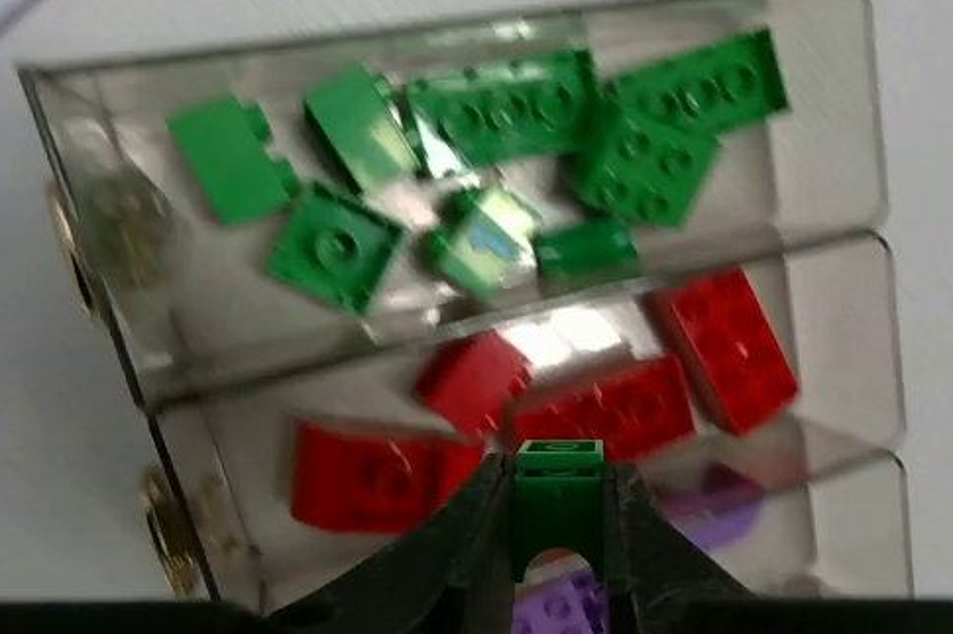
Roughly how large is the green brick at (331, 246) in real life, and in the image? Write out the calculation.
Real span ~ 3.1 cm
Edges: (286, 224), (383, 272)
Span in the image = sqrt((383 - 286)**2 + (272 - 224)**2) = 108 px
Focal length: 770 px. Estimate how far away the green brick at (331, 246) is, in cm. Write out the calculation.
Depth = focal length * real span / span in the image = 770 * 3.1 / 108 = 22.1 cm
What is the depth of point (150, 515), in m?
0.207
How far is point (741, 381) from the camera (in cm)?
28.8
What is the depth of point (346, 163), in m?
0.219
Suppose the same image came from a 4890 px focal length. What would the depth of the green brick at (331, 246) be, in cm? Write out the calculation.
Depth = focal length * real span / span in the image = 4890 * 3.1 / 108 = 140.4 cm
